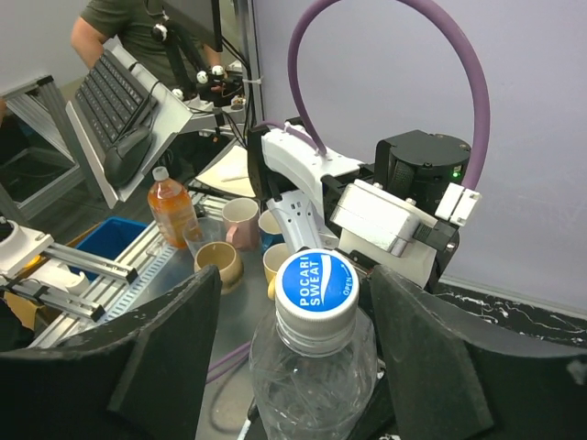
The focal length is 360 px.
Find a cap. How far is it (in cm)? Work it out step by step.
Position in the image: (316, 281)
Endpoints: (316, 249), (316, 355)
Size in pixels = 355 - 249 = 106 px
Real size ≈ 4.0 cm
Distance = focal length · real size / size in pixels = 360 · 4.0 / 106 = 13.6 cm
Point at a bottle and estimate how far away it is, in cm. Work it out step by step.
Position in the image: (170, 201)
Endpoints: (153, 214), (191, 199)
Size in pixels = √((191 - 153)² + (214 - 199)²) = 41 px
Real size ≈ 9.0 cm
Distance = focal length · real size / size in pixels = 360 · 9.0 / 41 = 79.0 cm
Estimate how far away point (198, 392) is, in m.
0.116
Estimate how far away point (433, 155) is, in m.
0.248
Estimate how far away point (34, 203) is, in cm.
197.4
